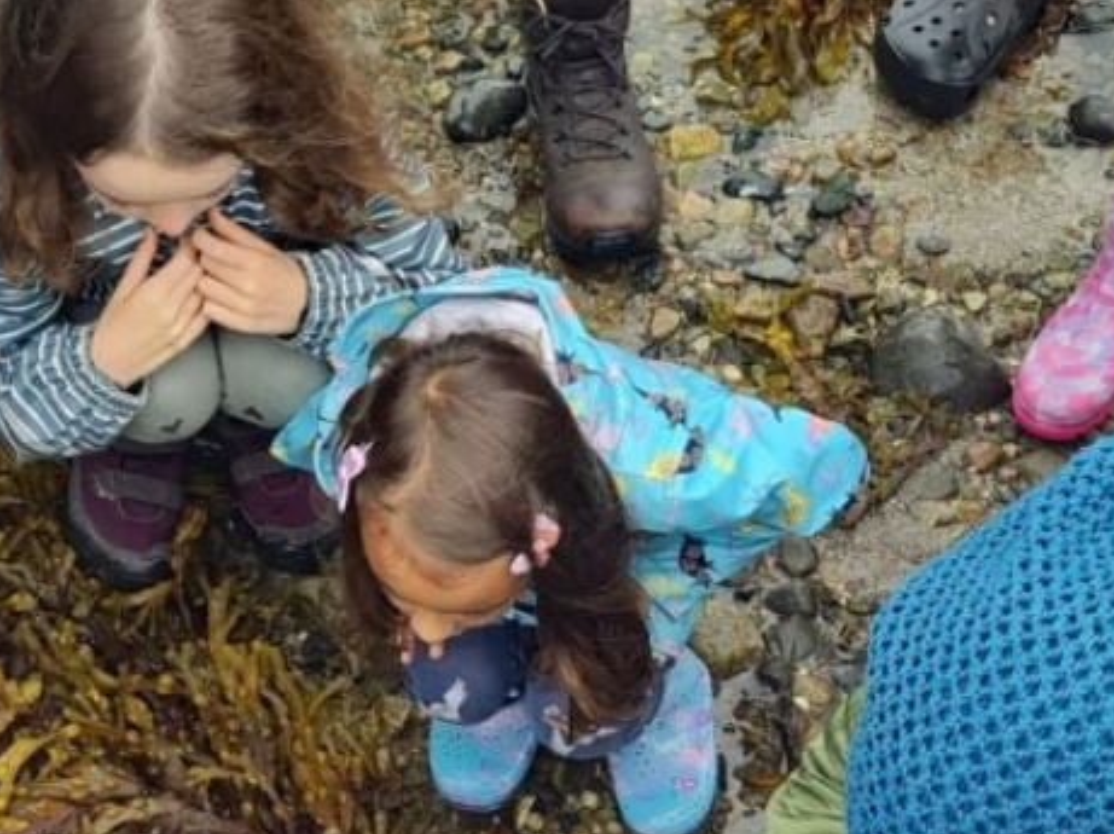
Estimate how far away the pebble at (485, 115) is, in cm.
358.2
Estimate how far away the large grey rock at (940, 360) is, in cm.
325.6
